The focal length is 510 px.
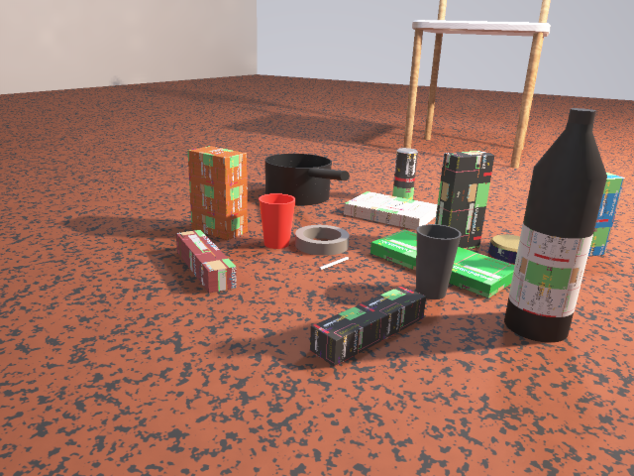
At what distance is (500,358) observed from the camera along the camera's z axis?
0.671 m

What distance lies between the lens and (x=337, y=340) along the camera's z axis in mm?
627

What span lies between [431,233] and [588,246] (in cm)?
23.6

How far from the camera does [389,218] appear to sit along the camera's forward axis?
1.150m

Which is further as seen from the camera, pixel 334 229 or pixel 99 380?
pixel 334 229

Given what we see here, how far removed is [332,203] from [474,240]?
0.388 m

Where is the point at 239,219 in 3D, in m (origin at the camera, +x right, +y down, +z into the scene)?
(-0.158, -0.037, 1.039)

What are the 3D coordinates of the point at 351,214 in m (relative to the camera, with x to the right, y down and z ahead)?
(0.080, -0.054, 1.198)

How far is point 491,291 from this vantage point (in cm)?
83.1

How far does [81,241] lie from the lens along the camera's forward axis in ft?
3.245

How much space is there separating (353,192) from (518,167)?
71.3cm

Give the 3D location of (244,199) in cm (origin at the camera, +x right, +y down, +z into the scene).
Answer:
(-14.8, -7.7, 103.8)

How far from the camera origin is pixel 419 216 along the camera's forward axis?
1126mm

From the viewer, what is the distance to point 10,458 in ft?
1.582

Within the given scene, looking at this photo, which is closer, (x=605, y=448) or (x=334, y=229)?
(x=605, y=448)

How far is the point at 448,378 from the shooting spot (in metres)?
0.626

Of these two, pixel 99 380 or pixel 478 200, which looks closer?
pixel 99 380

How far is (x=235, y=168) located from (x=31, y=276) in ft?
1.309

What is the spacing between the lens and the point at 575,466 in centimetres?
50.1

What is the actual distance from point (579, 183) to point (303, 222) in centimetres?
62.2

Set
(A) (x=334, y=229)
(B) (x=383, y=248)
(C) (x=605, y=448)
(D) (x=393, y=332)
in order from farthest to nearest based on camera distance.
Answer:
(A) (x=334, y=229) → (B) (x=383, y=248) → (D) (x=393, y=332) → (C) (x=605, y=448)

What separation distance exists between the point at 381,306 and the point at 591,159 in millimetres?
325

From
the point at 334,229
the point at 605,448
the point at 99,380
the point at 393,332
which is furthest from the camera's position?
the point at 334,229
